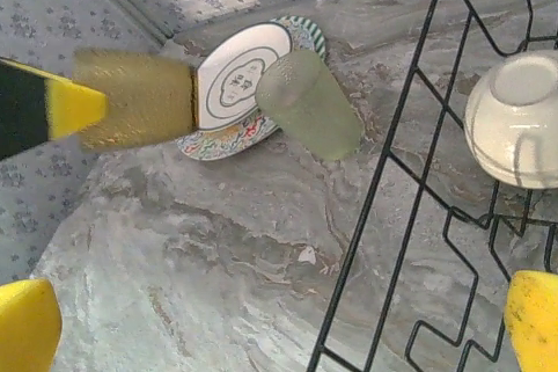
Which image half, right or left, should the arm drop a lid in so it is on the other side from the cream bowl located at (547, 123)?
left
If the goal is to get the cream bowl located at (547, 123) farther from the photo's vertical midline, should I tap its left or right side?
left
